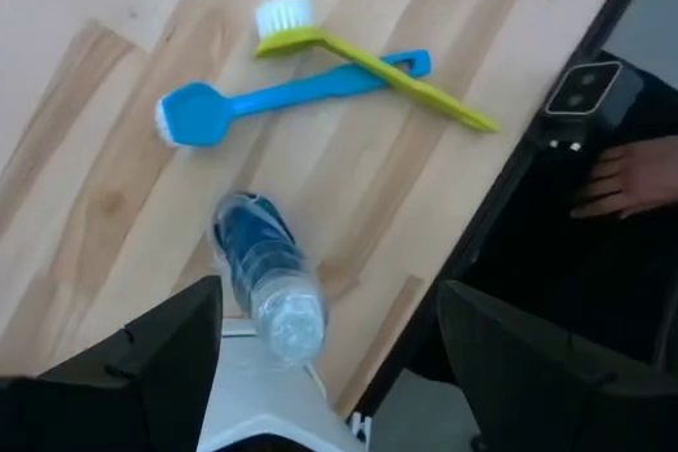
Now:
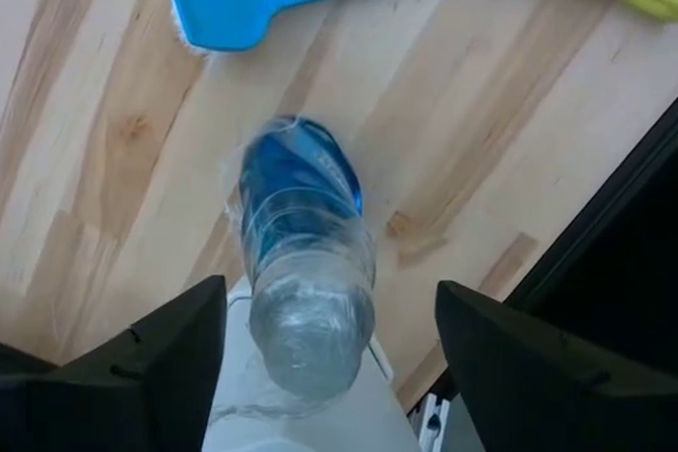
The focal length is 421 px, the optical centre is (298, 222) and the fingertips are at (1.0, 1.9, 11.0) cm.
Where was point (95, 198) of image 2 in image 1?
[72, 262]
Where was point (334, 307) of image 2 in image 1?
[310, 303]
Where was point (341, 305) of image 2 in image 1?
[314, 302]
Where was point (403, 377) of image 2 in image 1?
[334, 397]
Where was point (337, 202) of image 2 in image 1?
[294, 249]
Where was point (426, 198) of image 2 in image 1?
[343, 252]
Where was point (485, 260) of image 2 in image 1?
[388, 297]
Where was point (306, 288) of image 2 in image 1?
[294, 293]
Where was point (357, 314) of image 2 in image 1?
[323, 310]
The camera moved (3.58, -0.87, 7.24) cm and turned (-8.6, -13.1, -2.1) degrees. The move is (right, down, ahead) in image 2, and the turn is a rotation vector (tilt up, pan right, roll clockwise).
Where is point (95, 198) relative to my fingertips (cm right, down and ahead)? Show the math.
In image 1: (72, 262)
Lens distortion: small
Without the rotation = (72, 262) rotated by (8.6, 13.1, 2.1) degrees = (184, 192)
Shift in x = 184 - 95 = 89 px
Pixels from centre = 184 - 298 = -114 px
Depth = (focal length * move right - pixels from centre * move ahead) / shift = (421 * 3.58 - (-114) * 7.24) / 89 = (1507.18 - (-825.36)) / 89 = 2332.54 / 89 = 26.2 cm
Right of the camera = (x - centre x) * depth / focal length = (95 - 298) * 26.2 / 421 = -12.6 cm
Down from the camera = (y - centre y) * depth / focal length = (198 - 222) * 26.2 / 421 = -1.5 cm
From the fingertips = (right, down, depth) - fingertips = (-12.6, -1.5, 26.2) - (1.0, 1.9, 11.0) = (-13.6, -3.4, 15.2) cm
Between the fingers? no
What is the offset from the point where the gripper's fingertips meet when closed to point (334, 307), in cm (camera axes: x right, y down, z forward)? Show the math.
In image 1: (310, 303)
Lens distortion: small
Without the rotation = (310, 303) rotated by (8.6, 13.1, 2.1) degrees = (406, 242)
Shift in x = 406 - 334 = 72 px
Pixels from centre = 406 - 298 = 108 px
Depth = (focal length * move right - pixels from centre * move ahead) / shift = (421 * 3.58 - 108 * 7.24) / 72 = (1507.18 - 781.92) / 72 = 725.26 / 72 = 10.1 cm
Right of the camera = (x - centre x) * depth / focal length = (334 - 298) * 10.1 / 421 = 0.9 cm
Down from the camera = (y - centre y) * depth / focal length = (307 - 222) * 10.1 / 421 = 2.0 cm
From the fingertips = (right, down, depth) - fingertips = (0.9, 2.0, 10.1) - (1.0, 1.9, 11.0) = (-0.1, 0.1, -0.9) cm
Between the fingers? yes
